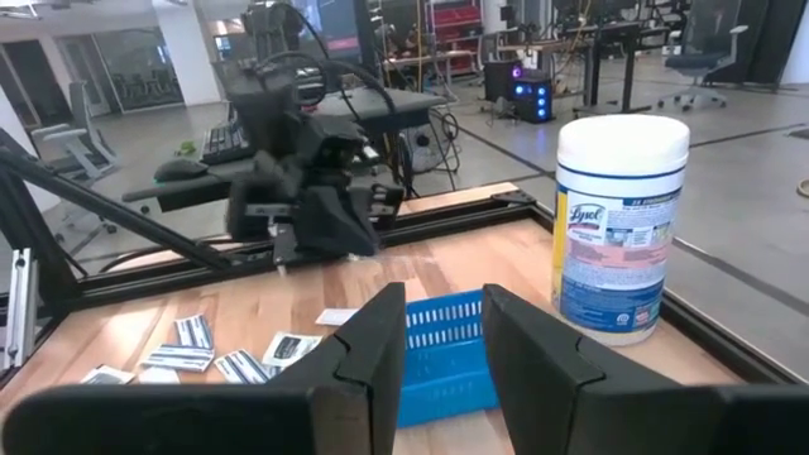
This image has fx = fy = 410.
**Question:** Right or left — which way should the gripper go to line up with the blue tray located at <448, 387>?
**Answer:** right

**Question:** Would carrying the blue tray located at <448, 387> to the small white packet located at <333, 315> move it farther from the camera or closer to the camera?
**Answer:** farther

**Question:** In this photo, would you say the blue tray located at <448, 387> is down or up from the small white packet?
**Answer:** down

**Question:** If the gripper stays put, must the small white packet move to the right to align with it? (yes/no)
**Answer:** yes

